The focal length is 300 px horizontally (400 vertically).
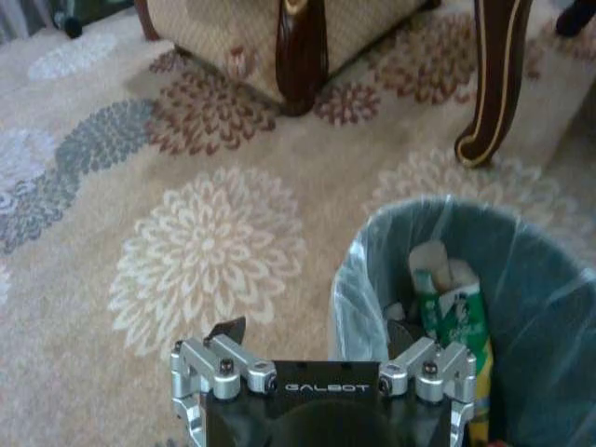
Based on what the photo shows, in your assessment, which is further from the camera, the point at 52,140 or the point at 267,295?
the point at 52,140

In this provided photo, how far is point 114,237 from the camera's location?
810mm

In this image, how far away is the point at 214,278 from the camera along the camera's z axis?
688 mm

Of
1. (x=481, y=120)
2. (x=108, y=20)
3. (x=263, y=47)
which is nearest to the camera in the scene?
(x=481, y=120)

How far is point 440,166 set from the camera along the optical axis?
0.811 m

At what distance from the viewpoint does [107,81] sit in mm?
1443

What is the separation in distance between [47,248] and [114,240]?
19.0 cm

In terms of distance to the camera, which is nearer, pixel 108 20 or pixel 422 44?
pixel 422 44

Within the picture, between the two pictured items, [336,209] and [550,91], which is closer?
[336,209]

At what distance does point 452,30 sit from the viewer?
128.3 cm

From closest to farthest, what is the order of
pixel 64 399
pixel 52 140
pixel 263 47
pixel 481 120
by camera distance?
1. pixel 64 399
2. pixel 481 120
3. pixel 263 47
4. pixel 52 140

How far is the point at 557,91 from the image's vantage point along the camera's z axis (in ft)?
3.093

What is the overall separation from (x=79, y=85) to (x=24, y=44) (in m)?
0.937

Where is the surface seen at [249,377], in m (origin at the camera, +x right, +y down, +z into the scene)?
(-0.031, 0.068, 0.181)

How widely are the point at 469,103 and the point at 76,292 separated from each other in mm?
1182

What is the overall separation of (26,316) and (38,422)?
0.781 feet

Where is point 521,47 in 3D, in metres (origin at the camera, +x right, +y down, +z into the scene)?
(0.452, -0.276, 0.620)

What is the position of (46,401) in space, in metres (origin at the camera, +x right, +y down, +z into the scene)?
(-0.485, 0.249, 0.571)

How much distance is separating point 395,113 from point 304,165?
0.346m

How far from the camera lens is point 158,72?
1.429 m

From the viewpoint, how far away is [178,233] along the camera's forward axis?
78.9 centimetres

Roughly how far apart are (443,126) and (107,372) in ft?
3.213

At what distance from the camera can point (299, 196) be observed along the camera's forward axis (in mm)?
810
